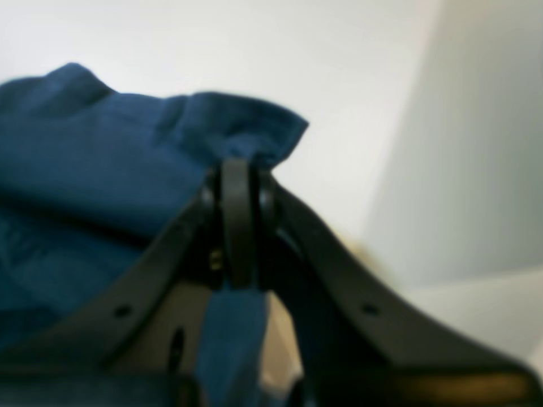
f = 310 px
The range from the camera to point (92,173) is 6.8 inches.
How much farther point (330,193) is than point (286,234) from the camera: 4.9 inches.
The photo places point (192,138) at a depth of 7.2 inches.
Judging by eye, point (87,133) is 7.0 inches from the camera.
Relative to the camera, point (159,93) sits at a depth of 7.7 inches.
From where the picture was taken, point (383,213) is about 8.5 inches away.
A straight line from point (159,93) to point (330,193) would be 5.1 inches long.
